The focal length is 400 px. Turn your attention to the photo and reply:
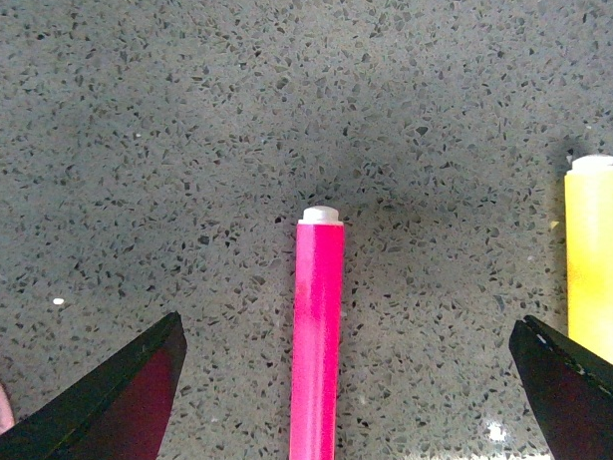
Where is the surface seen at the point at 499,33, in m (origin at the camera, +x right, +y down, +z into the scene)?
(0.066, -0.067, 0.135)

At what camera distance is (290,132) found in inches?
5.36

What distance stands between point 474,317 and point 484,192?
0.141 ft

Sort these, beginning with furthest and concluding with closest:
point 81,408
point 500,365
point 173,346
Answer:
point 500,365
point 173,346
point 81,408

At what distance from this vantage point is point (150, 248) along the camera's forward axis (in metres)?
0.137

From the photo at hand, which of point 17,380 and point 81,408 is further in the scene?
point 17,380

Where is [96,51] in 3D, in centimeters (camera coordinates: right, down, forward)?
(-7.3, -6.2, 13.8)

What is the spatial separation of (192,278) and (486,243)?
3.99 inches

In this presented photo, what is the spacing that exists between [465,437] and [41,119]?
184mm

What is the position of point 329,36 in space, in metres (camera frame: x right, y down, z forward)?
(0.008, -0.066, 0.136)

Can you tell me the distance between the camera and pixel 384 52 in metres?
0.136

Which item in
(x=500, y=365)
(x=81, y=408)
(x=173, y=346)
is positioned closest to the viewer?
(x=81, y=408)

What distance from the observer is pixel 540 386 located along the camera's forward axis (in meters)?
0.086

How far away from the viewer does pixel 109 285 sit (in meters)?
0.137

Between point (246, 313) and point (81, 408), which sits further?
point (246, 313)

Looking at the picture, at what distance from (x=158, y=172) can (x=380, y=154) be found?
0.250ft

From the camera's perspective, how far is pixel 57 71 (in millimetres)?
138

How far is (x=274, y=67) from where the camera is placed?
136 millimetres

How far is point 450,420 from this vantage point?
0.441 feet

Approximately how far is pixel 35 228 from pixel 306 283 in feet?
0.319

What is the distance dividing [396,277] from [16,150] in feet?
0.455

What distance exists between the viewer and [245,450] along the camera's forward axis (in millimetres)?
136

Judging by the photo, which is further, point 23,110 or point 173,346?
point 23,110
